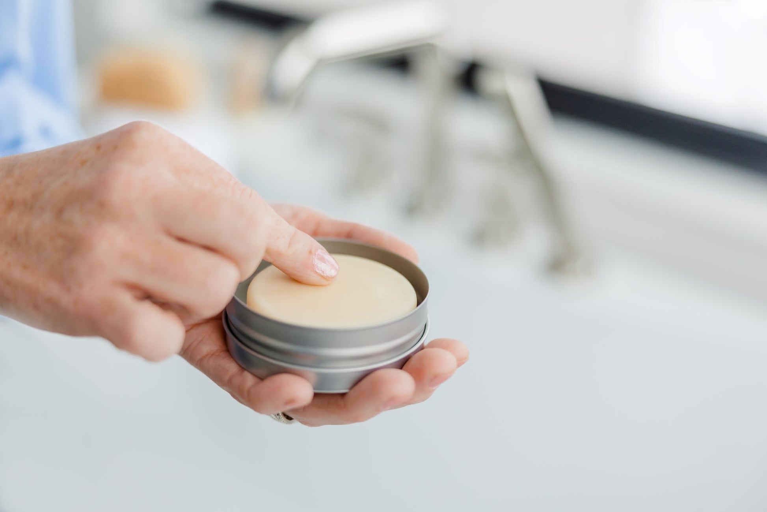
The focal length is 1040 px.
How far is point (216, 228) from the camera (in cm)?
32.6
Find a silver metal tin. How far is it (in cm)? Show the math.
Location: (328, 344)
Opposite edges: (230, 351), (426, 315)
Span in pixels = sqrt((426 - 230)**2 + (351 - 315)**2) = 199 px
True span ~ 6.9 cm
Distance from the camera = focal length * true span / span in pixels = 1040 * 6.9 / 199 = 36.1 cm
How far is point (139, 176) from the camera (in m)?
0.33
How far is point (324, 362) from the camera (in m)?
0.35
